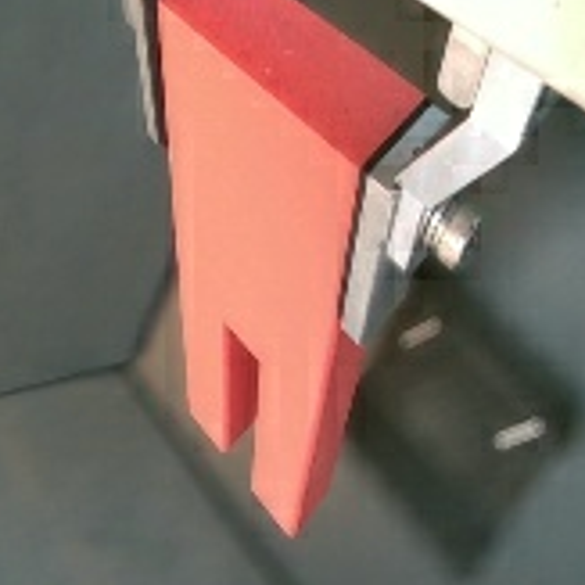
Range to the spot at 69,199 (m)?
It's 0.446 m away.

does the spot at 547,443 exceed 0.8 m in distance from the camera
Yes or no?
No

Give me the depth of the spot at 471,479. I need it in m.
About 0.378 m from the camera.

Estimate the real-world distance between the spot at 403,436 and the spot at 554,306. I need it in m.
My estimate is 0.113 m.

